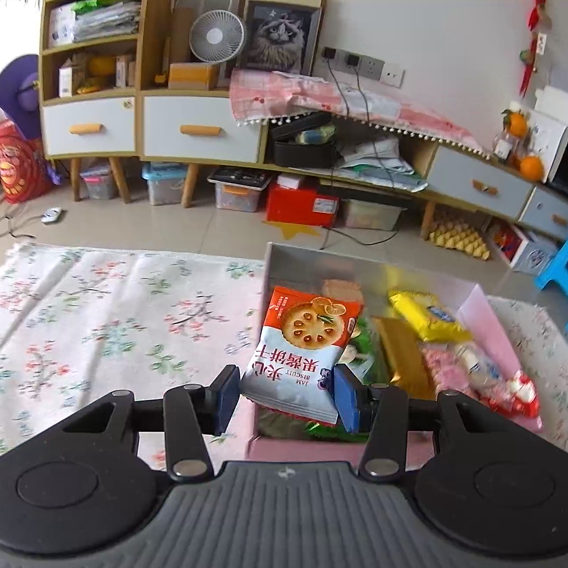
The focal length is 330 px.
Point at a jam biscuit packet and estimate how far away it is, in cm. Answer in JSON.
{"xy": [303, 350], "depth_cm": 15.4}
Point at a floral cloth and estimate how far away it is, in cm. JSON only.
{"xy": [91, 323], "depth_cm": 25.5}
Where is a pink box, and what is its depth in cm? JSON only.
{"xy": [486, 322], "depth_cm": 31.0}
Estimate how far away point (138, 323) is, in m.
0.266
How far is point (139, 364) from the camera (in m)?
0.238
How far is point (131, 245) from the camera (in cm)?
86.5
